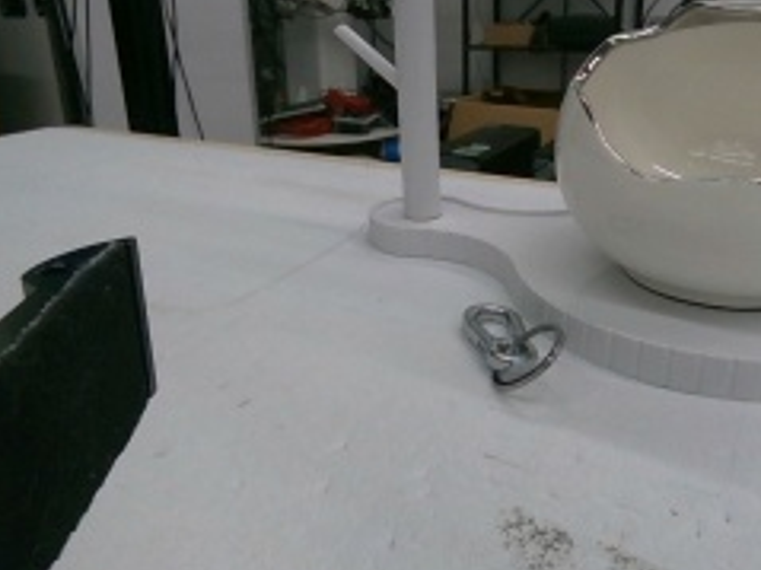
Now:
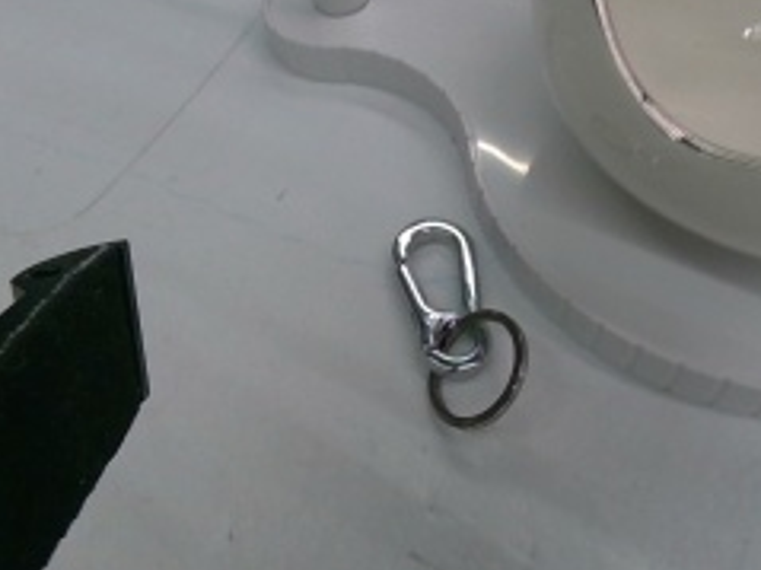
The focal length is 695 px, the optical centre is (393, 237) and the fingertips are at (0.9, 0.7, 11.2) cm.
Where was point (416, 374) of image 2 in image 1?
[482, 374]
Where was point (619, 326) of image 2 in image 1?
[627, 332]
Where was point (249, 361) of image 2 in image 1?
[358, 367]
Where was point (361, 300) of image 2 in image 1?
[439, 343]
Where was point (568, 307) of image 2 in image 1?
[589, 329]
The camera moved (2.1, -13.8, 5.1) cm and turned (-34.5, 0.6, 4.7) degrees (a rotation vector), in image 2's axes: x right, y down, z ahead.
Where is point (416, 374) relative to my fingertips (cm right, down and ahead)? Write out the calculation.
Match in image 1: (482, 374)
Lens distortion: small
With the camera's turn undone = (482, 374) rotated by (34.5, -0.6, -4.7) degrees = (474, -71)
Parallax in y = -71 − 374 = -445 px
Pixels from centre = -71 − 237 = -308 px
Depth = (focal length × move down − pixels from centre × move ahead) / parallax = (695 × (-13.8) − (-308) × 5.1) / (-445) = (-9591 − (-1570.8)) / (-445) = -8020.2 / (-445) = 18.0 cm
Right of the camera = (x − centre x) × depth / focal length = (416 − 393) × 18.0 / 695 = 0.6 cm
Down from the camera = (y − centre y) × depth / focal length = (374 − 237) × 18.0 / 695 = 3.5 cm
Offset = (right, down, depth) − fingertips = (0.6, 3.5, 18.0) − (0.9, 0.7, 11.2) = (-0.3, 2.8, 6.8) cm
Between the fingers? no
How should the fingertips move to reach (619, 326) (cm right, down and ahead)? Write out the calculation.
Match in image 1: (627, 332)
Lens distortion: small
With the camera's turn undone = (627, 332) rotated by (34.5, -0.6, -4.7) degrees = (635, -135)
Parallax in y = -135 − 326 = -461 px
Pixels from centre = -135 − 237 = -372 px
Depth = (focal length × move down − pixels from centre × move ahead) / parallax = (695 × (-13.8) − (-372) × 5.1) / (-461) = (-9591 − (-1897.2)) / (-461) = -7693.8 / (-461) = 16.7 cm
Right of the camera = (x − centre x) × depth / focal length = (619 − 393) × 16.7 / 695 = 5.4 cm
Down from the camera = (y − centre y) × depth / focal length = (326 − 237) × 16.7 / 695 = 2.1 cm
Offset = (right, down, depth) − fingertips = (5.4, 2.1, 16.7) − (0.9, 0.7, 11.2) = (4.5, 1.4, 5.5) cm
Between the fingers? no
